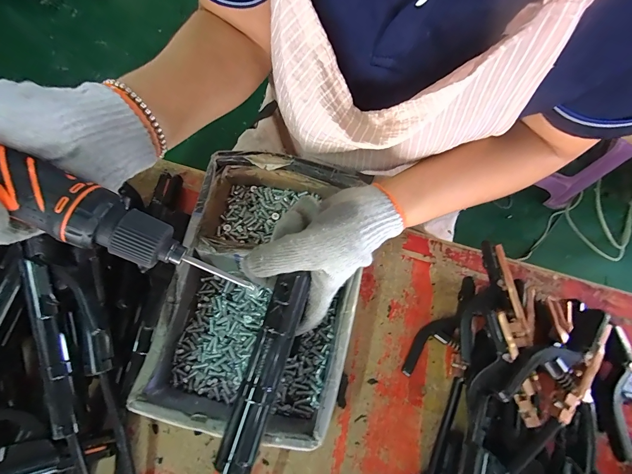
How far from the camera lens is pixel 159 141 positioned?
23.5cm

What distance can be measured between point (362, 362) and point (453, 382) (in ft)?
0.30

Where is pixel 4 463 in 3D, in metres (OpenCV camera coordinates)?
(-0.252, 0.183, 0.244)

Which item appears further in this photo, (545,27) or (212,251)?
(212,251)

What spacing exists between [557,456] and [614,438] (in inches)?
2.82

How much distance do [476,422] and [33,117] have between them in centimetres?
38.2

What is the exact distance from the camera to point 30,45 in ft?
4.41

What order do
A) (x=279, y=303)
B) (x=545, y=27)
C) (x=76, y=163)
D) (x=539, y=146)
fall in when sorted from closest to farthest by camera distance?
(x=545, y=27)
(x=76, y=163)
(x=279, y=303)
(x=539, y=146)

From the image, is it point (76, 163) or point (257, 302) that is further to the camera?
point (257, 302)

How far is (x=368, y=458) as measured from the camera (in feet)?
0.96

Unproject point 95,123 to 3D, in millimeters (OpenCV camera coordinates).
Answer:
(-142, -73, 195)

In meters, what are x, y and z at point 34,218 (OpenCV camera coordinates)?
(-0.164, -0.011, 0.176)

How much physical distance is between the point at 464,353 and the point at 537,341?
70 mm

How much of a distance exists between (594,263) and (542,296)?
3.591 feet

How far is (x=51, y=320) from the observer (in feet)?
0.86

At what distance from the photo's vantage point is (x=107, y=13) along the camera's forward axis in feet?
4.79

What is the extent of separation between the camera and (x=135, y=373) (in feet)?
0.97

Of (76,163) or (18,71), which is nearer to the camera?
(76,163)

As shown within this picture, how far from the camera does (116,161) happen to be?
206 millimetres

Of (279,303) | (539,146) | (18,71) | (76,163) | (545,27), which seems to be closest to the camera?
(545,27)

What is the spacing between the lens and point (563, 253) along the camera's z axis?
1132 mm

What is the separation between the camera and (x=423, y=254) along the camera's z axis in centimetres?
34.9

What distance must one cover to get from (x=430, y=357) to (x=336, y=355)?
0.390 feet
